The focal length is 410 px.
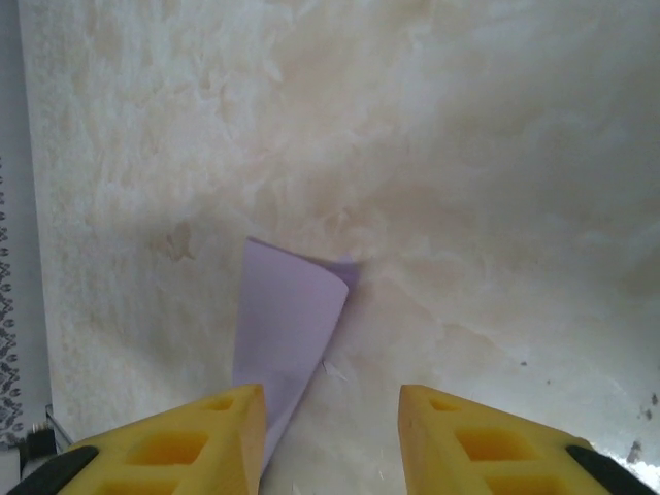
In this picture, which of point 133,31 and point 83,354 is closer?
point 133,31

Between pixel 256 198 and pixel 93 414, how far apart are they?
0.433 meters

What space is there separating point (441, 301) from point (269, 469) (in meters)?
0.156

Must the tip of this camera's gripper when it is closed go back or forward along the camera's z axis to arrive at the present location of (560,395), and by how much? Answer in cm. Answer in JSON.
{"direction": "forward", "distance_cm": 2.6}

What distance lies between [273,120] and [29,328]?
2.310ft

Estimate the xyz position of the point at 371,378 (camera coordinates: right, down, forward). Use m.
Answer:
(0.018, 0.054, 0.172)

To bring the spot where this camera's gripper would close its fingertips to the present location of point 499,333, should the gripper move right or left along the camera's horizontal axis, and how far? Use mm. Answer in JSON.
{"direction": "right", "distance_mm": 54}

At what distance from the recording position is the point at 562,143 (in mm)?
115

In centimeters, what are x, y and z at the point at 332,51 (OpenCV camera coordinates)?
(0.1, -8.6, 17.4)

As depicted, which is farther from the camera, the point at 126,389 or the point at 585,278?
the point at 126,389

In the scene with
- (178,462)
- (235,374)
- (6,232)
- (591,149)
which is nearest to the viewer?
(178,462)

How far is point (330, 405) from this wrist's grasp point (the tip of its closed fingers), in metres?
0.104

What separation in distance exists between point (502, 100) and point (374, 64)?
0.056 metres

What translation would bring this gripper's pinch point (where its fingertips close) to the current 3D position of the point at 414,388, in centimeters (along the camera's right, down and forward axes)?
(1.7, -0.6, -0.7)

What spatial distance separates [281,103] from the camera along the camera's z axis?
0.201 metres

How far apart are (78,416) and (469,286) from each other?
1.974 ft

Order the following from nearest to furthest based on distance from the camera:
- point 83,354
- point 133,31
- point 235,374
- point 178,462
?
point 178,462
point 235,374
point 133,31
point 83,354

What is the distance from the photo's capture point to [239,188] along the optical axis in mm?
231

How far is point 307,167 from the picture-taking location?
0.623ft

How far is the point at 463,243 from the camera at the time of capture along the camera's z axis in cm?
13.8

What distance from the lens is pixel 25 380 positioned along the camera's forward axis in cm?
67.7

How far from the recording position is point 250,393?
8.4 centimetres

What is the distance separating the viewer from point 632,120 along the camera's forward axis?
4.05 inches

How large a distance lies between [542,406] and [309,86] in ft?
0.515

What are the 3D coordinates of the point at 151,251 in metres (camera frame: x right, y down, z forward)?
(-0.145, -0.001, 0.328)

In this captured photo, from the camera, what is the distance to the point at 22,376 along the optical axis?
67.5 cm
